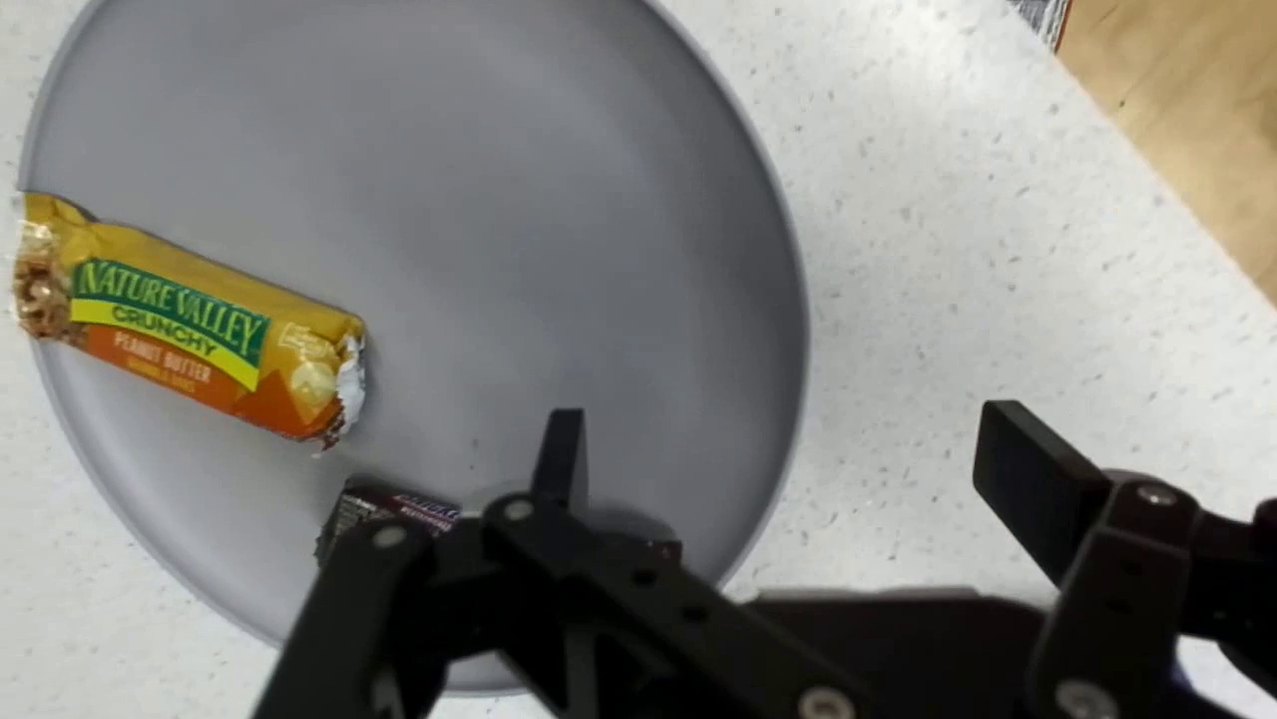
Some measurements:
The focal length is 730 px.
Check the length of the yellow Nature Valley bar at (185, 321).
4.7 in
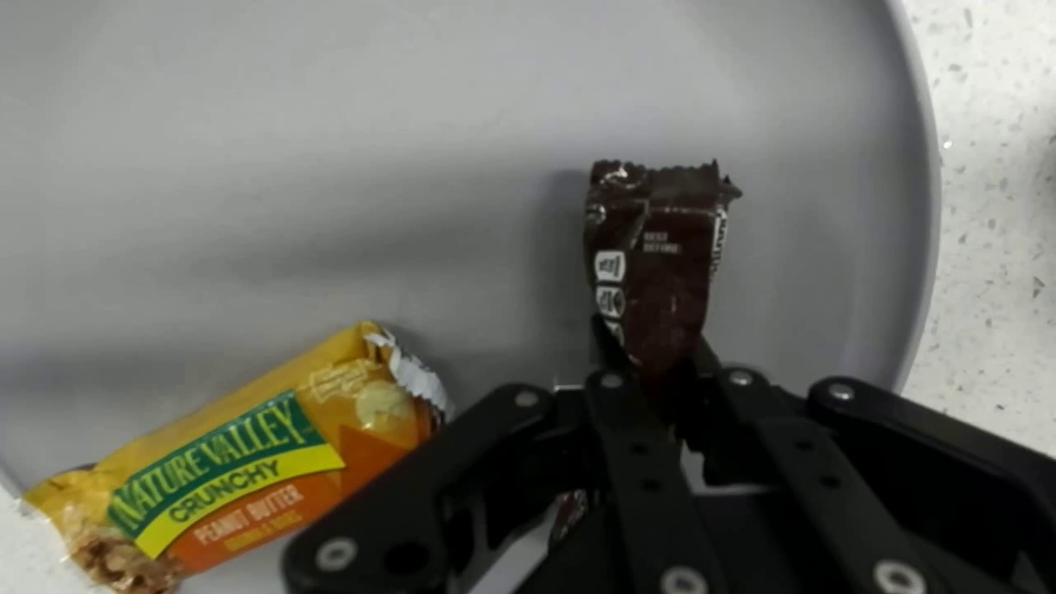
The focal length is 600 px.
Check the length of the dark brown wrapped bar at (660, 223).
1.8 in
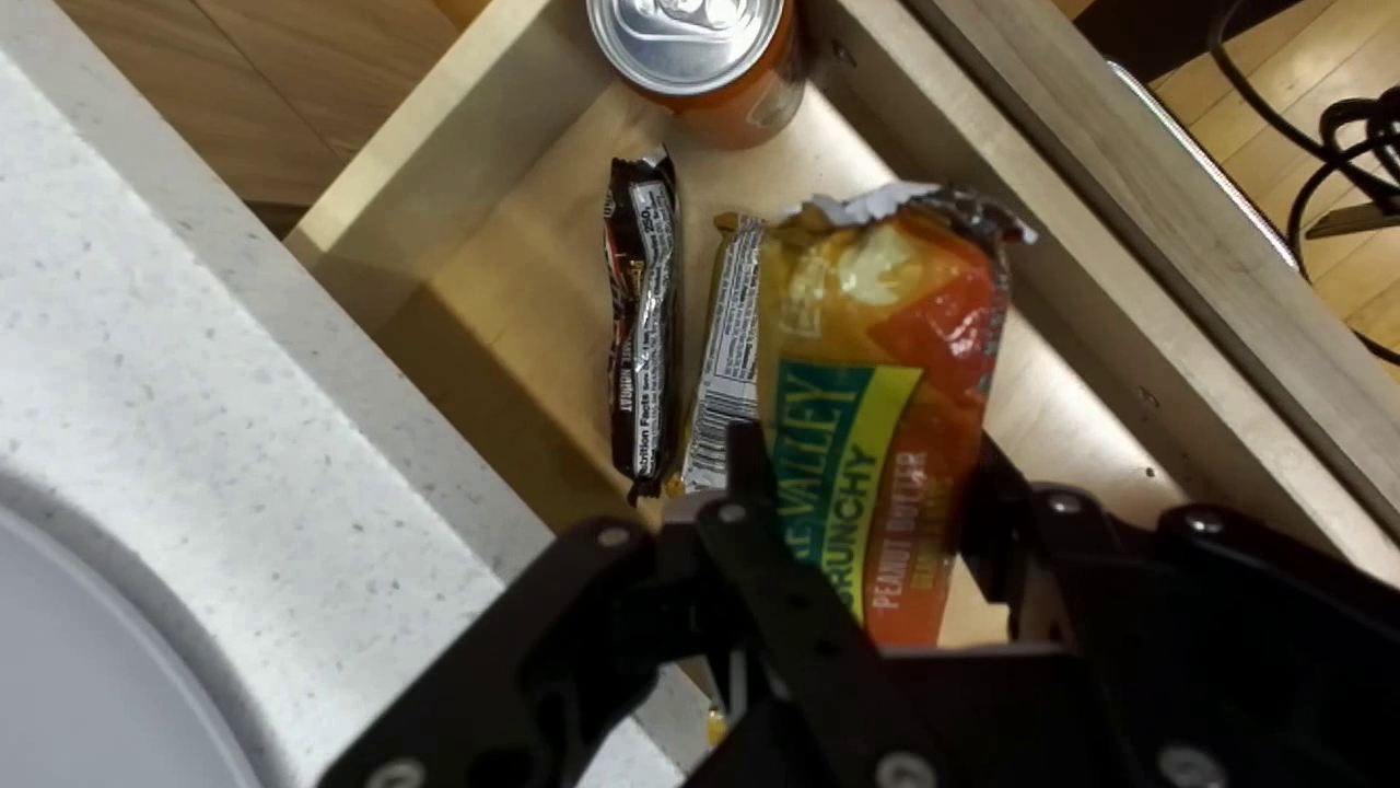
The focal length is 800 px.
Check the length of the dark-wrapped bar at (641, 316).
5.2 in
